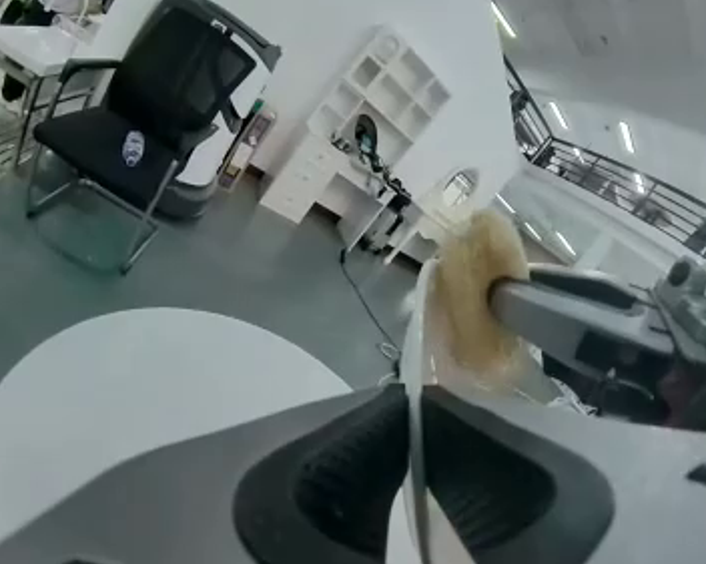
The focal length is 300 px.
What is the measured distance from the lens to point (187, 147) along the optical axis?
91.4 centimetres

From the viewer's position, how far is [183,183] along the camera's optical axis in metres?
1.481

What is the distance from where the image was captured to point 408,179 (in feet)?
10.511

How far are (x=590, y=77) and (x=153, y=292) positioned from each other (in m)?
8.242

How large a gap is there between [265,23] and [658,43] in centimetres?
636.4

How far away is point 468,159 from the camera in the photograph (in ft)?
10.633

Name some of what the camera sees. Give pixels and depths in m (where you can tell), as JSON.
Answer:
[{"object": "plate", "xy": [420, 480]}, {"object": "scrubber", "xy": [476, 308], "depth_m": 0.179}]

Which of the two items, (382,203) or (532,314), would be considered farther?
(382,203)

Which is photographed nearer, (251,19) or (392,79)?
(251,19)

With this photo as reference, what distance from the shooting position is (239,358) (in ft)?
1.378

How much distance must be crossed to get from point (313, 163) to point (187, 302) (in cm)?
153.6

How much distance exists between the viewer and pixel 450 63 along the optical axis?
247.3cm

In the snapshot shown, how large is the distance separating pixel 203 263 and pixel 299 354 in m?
1.277

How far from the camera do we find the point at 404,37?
2123 millimetres

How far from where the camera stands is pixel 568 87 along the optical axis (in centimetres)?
520.4

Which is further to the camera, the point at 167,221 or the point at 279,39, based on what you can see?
the point at 279,39

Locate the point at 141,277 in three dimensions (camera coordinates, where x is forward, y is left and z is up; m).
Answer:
(1.210, 0.905, -0.004)

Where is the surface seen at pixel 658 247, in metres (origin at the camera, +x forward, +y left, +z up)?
(3.036, -4.419, 0.361)
